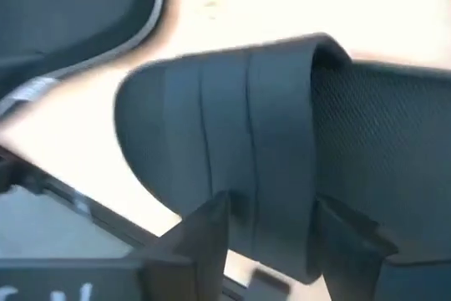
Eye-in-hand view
* **end effector tip to the footbed at (416, 143) distance:** 6.3 centimetres
